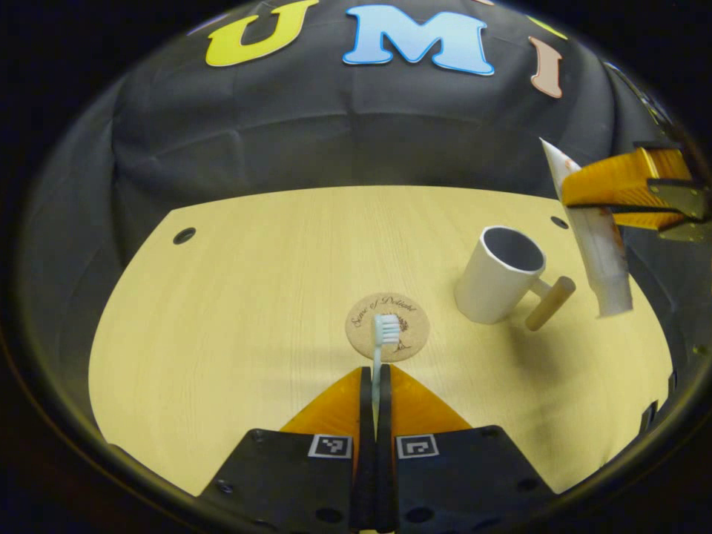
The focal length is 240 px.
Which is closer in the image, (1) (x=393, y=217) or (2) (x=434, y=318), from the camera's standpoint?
(2) (x=434, y=318)

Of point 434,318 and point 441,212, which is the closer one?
point 434,318

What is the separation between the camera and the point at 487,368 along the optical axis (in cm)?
17.8

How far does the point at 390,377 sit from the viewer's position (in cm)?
12.0

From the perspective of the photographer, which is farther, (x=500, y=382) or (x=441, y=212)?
(x=441, y=212)

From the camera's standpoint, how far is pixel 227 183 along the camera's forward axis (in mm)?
558

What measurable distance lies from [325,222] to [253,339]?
0.227 m

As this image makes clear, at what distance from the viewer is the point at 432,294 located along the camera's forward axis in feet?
0.821

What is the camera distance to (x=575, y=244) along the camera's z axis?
31.8cm

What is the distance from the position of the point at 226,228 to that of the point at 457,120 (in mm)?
601

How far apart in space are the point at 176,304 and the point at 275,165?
1.500 ft

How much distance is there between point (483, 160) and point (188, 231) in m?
0.734

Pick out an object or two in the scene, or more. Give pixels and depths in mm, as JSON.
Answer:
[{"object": "worktop", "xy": [233, 311], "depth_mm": 239}, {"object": "cup", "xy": [500, 277], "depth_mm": 170}, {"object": "toothbrush", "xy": [386, 335], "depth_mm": 135}]

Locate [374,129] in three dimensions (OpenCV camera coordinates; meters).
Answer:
(0.037, -0.382, 0.489)

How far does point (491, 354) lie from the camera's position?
0.620ft

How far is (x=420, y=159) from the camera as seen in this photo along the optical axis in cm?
55.2

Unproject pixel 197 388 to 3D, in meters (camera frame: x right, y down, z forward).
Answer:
(-0.160, 0.133, 0.166)

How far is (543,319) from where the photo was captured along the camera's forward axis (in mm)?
170
